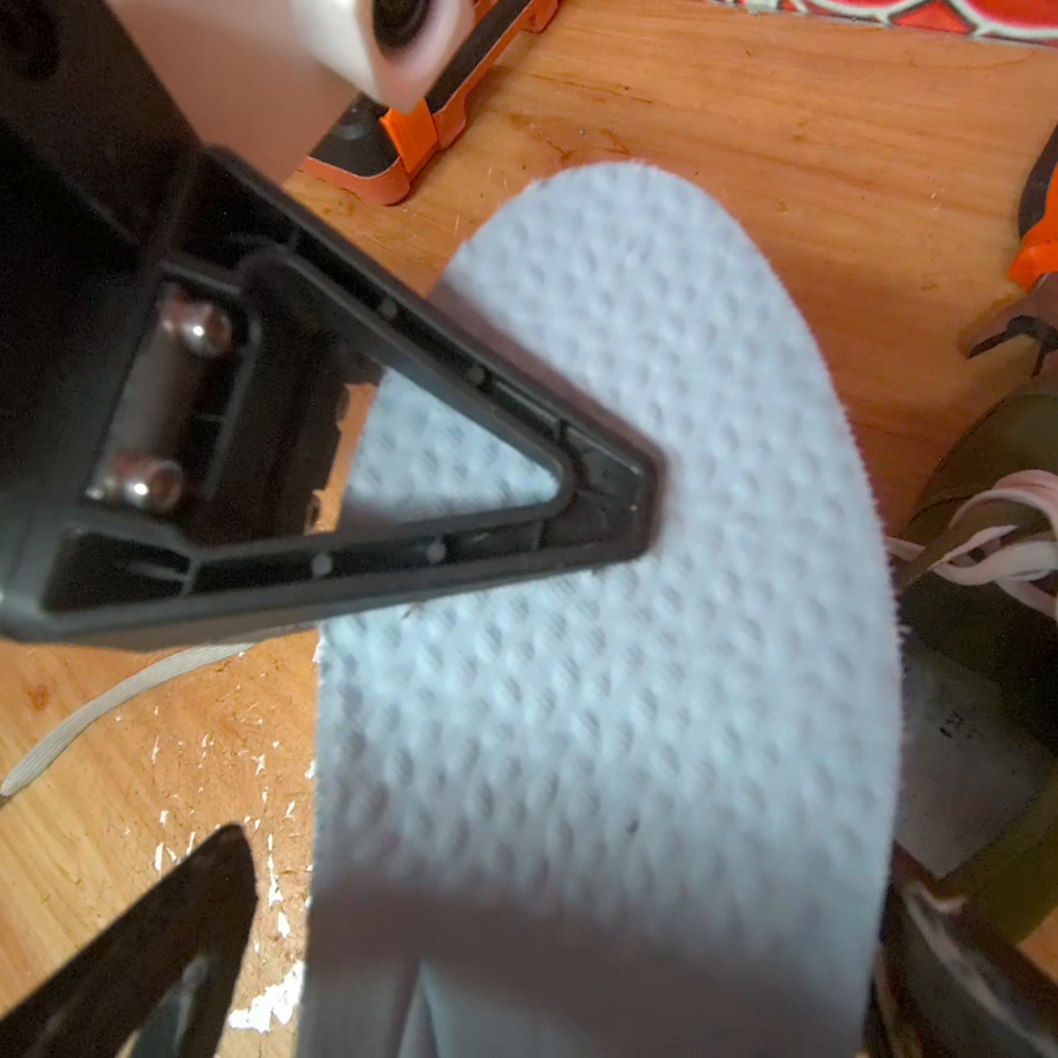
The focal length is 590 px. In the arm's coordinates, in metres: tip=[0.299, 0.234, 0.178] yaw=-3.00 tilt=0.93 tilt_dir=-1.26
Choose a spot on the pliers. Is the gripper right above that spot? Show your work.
Pliers: at (1049, 317)
Where the gripper would land: (550, 854)
Gap right in the image ≈ 0.193 m
Gap up in the image ≈ 0.195 m
Image right, in the arm's axes = (cos(yaw), sin(yaw)) = (cos(-3.00), sin(-3.00)) = (-0.990, -0.141)
Image up, in the arm's axes = (-sin(yaw), cos(yaw)) = (0.141, -0.990)
Move = gap right * image right + gap up * image up = 0.193 * (-0.990, -0.141) + 0.195 * (0.141, -0.990) = (-0.164, -0.220) m
Goal = tip + move = (0.299, 0.234) + (-0.164, -0.220) = (0.135, 0.014) m
Distance to move = sqrt((-0.164)^2 + (-0.220)^2) = 0.274 m
Lined up (within 0.02 m)? 0.274 >= 0.02, so no
